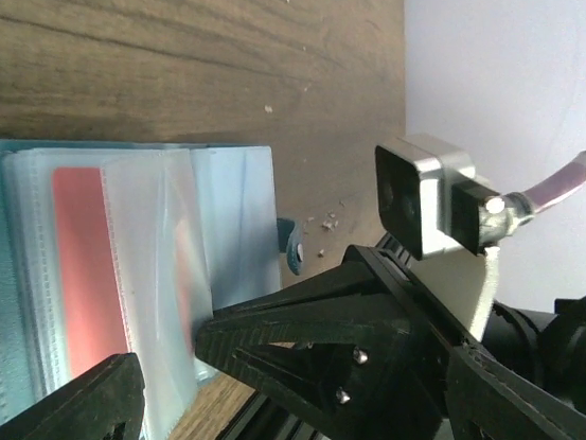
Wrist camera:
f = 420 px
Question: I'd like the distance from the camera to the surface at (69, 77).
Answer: Approx. 12.5 cm

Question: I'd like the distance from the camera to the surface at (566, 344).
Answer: Approx. 18.1 cm

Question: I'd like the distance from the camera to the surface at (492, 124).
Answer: Approx. 65.7 cm

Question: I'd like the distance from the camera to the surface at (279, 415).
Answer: Approx. 27.0 cm

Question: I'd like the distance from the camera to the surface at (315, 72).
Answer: Approx. 30.9 cm

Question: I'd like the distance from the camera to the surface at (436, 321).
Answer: Approx. 16.9 cm

